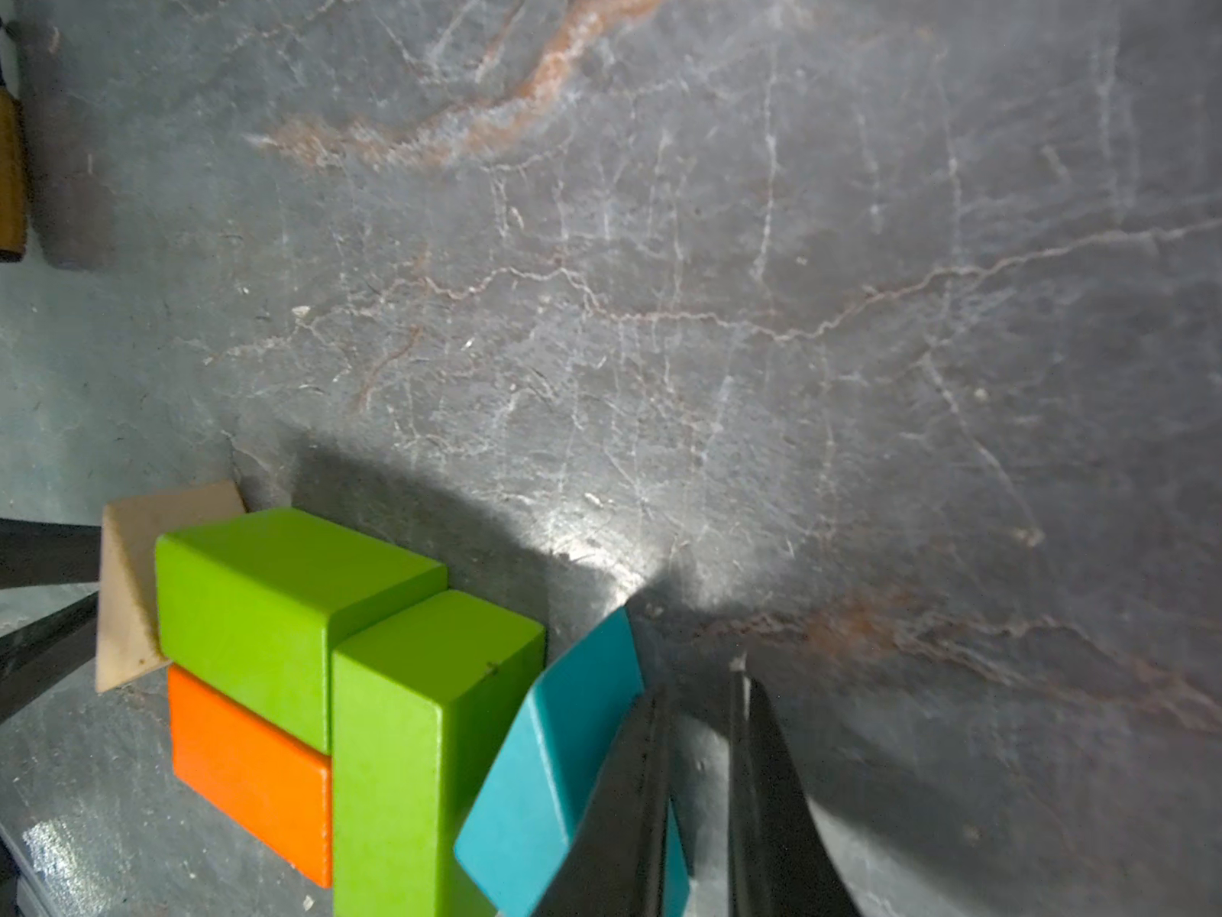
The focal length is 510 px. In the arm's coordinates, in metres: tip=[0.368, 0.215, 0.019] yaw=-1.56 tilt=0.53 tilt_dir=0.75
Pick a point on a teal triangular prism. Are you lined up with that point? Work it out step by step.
Teal triangular prism: at (546, 762)
Going straight down, the gripper lands at: (726, 712)
Error right in the picture ≈ -0.021 m
Error up in the picture ≈ 0.004 m
Picture right, in the arm's axes = (cos(yaw), sin(yaw)) = (cos(-1.56), sin(-1.56)) = (0.011, -1.000)
Picture up, in the arm's axes = (-sin(yaw), cos(yaw)) = (1.000, 0.011)
Move = error right · picture right + error up · picture up = -0.021 · (0.011, -1.000) + 0.004 · (1.000, 0.011) = (0.004, 0.021) m
New position = tip + move = (0.368, 0.215) + (0.004, 0.021) = (0.372, 0.236) m
Length of the move = √(0.004² + 0.021²) = 0.021 m
Lined up (within 0.02 m)? 0.021 ≥ 0.02, so no
